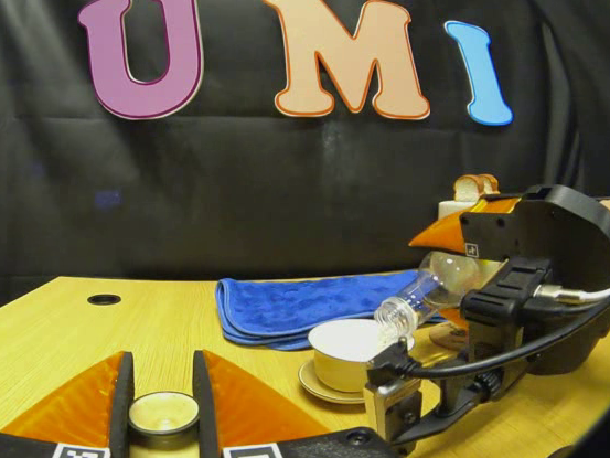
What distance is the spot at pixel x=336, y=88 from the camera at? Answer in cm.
61.2 cm
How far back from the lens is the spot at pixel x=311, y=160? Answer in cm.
63.3 cm
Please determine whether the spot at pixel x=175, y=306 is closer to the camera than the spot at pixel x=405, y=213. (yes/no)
yes
